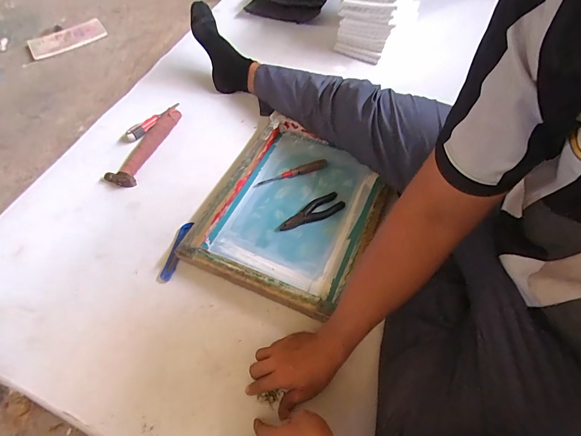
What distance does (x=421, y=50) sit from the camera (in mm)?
1034

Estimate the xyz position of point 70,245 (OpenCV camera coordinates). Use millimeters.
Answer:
(-462, 57, 688)

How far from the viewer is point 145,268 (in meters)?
0.65

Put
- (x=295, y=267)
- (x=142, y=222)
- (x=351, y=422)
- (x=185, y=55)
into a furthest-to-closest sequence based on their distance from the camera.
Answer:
(x=185, y=55) > (x=142, y=222) > (x=295, y=267) > (x=351, y=422)

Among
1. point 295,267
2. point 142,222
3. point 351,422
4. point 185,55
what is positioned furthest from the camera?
point 185,55

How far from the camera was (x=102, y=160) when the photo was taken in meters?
0.79

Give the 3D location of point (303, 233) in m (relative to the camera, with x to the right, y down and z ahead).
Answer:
(0.026, 0.032, 0.672)

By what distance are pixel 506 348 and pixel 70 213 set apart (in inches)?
33.65

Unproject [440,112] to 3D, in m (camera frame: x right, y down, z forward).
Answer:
(0.263, -0.185, 0.574)

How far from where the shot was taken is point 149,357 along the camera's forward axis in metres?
0.57

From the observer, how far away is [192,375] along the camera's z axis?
1.815 feet

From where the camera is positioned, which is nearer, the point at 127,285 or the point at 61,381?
the point at 61,381

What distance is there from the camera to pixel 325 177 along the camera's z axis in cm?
73.2

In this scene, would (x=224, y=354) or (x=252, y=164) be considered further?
(x=252, y=164)

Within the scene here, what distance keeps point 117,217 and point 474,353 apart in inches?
27.97

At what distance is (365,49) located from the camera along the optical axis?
2.986 ft

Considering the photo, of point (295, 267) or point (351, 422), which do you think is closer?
point (351, 422)

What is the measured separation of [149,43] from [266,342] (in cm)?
100.5

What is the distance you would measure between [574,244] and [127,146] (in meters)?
0.87

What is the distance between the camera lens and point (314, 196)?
0.72m

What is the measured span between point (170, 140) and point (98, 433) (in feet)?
1.99

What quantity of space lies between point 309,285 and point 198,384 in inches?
9.90

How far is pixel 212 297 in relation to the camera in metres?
0.62
